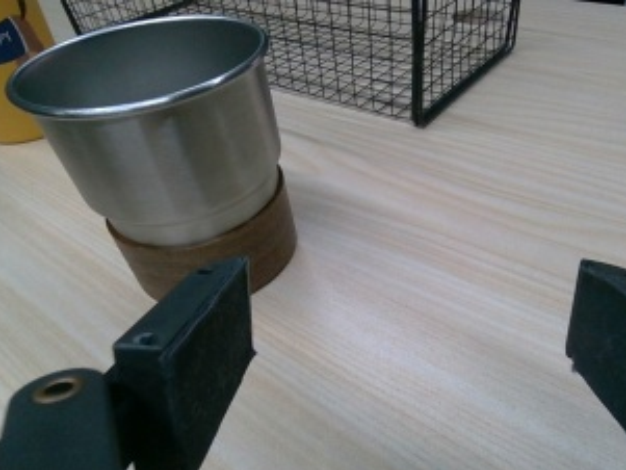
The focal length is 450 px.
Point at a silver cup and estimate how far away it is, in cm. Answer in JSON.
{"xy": [159, 140], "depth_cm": 12.5}
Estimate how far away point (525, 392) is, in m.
0.14
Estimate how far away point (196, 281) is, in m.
0.08
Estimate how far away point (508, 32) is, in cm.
33.8
